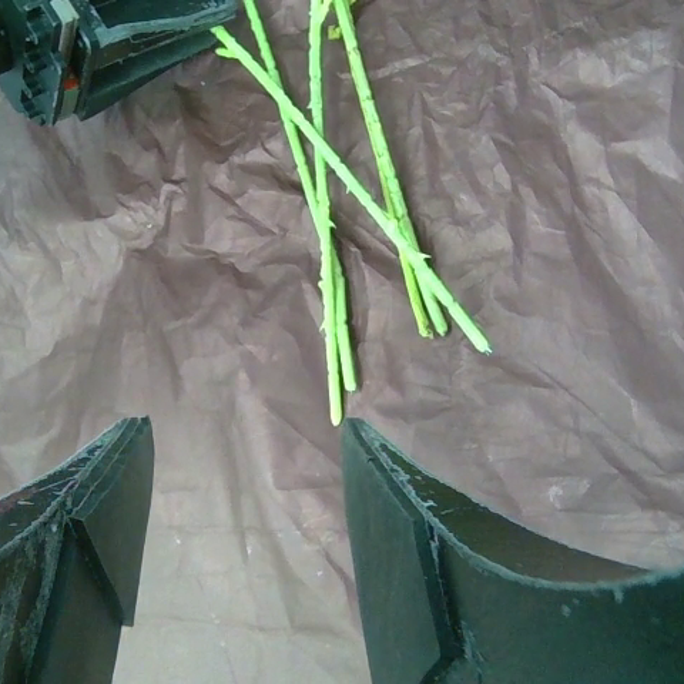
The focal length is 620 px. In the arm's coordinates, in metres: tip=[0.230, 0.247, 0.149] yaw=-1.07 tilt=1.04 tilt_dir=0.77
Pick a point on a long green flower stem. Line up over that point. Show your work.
Long green flower stem: pixel (432, 284)
Where the gripper would land: (370, 424)
Gap right in the picture ≈ 0.029 m
Gap up in the picture ≈ 0.058 m
Picture right, in the arm's axes = (cos(yaw), sin(yaw)) = (cos(-1.07), sin(-1.07)) = (0.480, -0.877)
Picture up, in the arm's axes = (-sin(yaw), cos(yaw)) = (0.877, 0.480)
Move = gap right · picture right + gap up · picture up = 0.029 · (0.480, -0.877) + 0.058 · (0.877, 0.480) = (0.065, 0.002) m
Goal = tip + move = (0.230, 0.247) + (0.065, 0.002) = (0.295, 0.249) m
Length of the move = √(0.065² + 0.002²) = 0.065 m
Lined up to begin with (within 0.02 m)? 0.065 ≥ 0.02, so no
